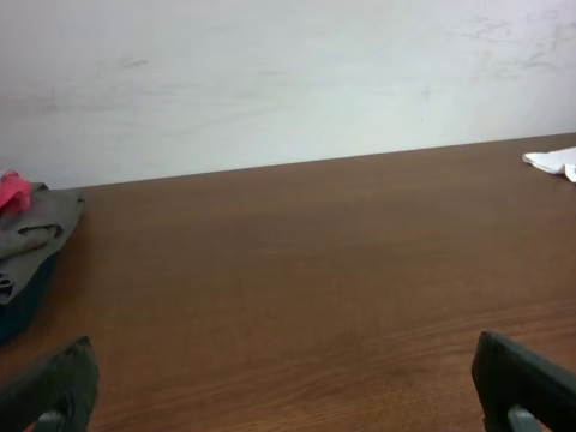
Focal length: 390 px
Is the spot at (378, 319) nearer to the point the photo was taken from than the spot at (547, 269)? yes
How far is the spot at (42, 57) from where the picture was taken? 49.6 centimetres
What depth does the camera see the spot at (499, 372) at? 8.4 centimetres
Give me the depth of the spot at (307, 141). 63.6 centimetres
